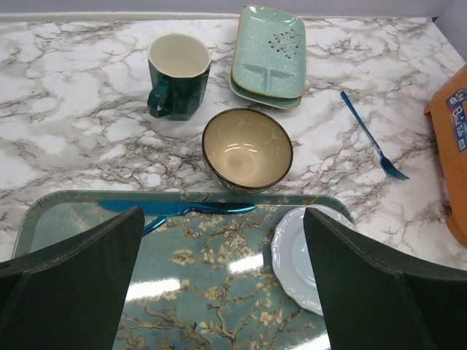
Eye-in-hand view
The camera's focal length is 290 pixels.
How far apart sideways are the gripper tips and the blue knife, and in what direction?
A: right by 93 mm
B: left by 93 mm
B: left by 93 mm
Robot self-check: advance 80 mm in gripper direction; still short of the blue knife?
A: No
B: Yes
B: Yes
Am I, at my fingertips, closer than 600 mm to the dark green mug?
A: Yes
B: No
A: Yes
